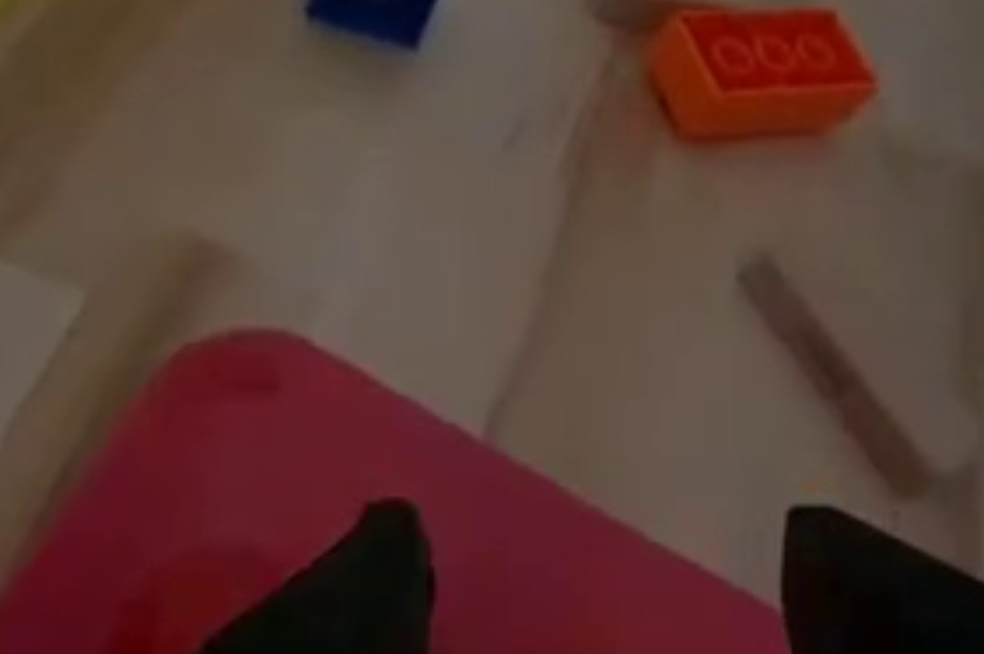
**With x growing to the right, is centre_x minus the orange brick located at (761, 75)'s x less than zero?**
yes

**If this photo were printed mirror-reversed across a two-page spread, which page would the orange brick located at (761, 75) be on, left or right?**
left

